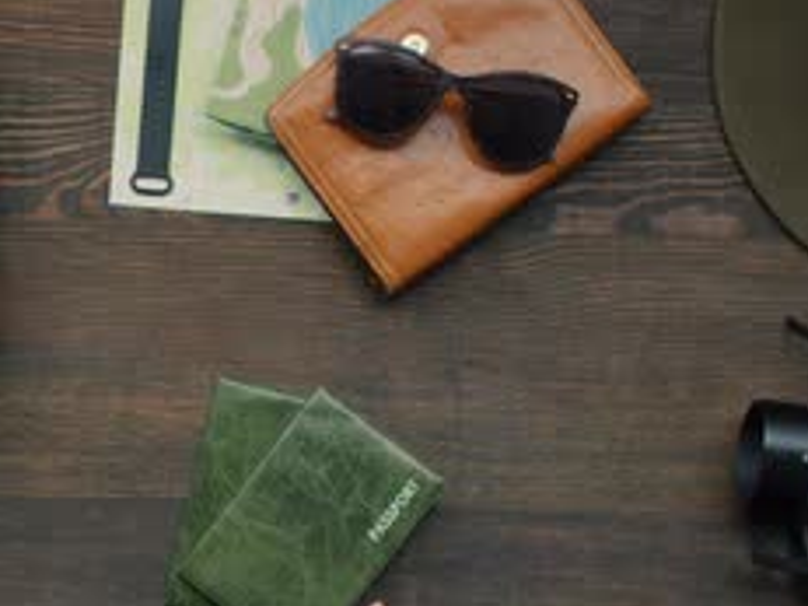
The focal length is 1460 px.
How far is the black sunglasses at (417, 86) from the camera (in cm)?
119.8
